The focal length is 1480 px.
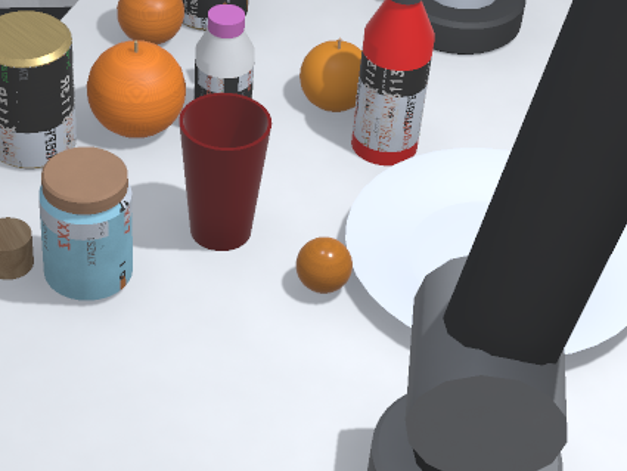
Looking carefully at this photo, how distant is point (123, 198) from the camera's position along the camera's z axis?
105.3 cm

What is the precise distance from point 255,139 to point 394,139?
0.147 metres

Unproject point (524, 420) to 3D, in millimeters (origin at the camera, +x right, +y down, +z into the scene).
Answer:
(124, 108, 873)

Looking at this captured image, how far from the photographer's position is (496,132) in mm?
1287

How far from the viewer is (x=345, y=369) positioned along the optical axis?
106.9cm

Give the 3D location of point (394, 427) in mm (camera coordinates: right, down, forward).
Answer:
(54, 128, 987)

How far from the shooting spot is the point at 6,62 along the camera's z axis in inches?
44.56

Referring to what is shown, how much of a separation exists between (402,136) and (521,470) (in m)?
0.394

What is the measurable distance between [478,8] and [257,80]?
21.8 cm

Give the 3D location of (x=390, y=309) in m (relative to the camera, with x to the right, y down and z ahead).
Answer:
(0.056, 0.054, 1.091)

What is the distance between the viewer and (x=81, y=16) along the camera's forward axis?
53.94 inches

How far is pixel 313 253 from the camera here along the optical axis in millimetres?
1099

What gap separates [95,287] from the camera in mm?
1084

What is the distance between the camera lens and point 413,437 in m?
0.894

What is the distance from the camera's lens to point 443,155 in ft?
4.032
